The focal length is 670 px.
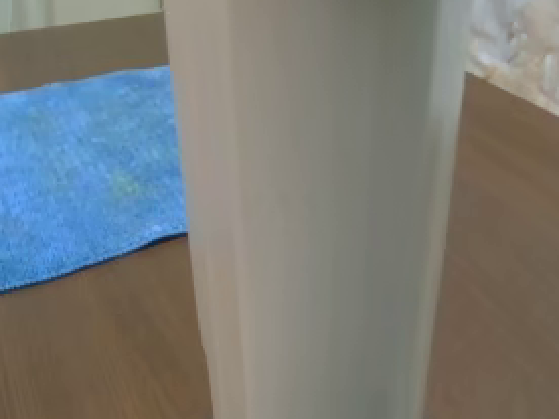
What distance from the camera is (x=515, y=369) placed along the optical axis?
1.094 feet

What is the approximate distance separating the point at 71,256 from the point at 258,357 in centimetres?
37.6

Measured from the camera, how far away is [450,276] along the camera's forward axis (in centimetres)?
39.9

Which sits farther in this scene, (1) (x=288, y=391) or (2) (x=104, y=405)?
(2) (x=104, y=405)

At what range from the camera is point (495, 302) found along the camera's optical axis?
0.377 meters

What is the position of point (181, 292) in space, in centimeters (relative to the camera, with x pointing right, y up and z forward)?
(-5.7, -4.9, 39.2)

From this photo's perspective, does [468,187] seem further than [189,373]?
Yes

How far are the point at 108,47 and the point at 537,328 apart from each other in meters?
0.580

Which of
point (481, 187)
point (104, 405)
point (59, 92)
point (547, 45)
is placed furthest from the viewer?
point (59, 92)

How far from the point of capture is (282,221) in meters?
0.058

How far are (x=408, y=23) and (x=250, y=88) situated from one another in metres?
0.013

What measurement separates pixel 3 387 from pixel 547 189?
1.255 ft

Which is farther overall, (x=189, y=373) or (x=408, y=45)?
(x=189, y=373)

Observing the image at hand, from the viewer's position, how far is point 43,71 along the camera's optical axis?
0.697 m

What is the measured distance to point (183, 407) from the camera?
31.7cm

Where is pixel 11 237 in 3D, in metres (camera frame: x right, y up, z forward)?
(-0.173, -0.019, 0.438)

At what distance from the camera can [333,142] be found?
0.055 metres

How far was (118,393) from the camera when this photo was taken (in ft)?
1.070

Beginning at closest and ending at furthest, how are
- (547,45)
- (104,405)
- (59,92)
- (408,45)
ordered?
(408,45)
(104,405)
(547,45)
(59,92)

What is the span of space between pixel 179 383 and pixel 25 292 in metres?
0.123

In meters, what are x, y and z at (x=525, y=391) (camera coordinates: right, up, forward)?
(0.122, -0.090, 0.320)

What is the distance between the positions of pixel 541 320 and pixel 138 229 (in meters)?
0.257

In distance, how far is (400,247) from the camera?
0.060 m
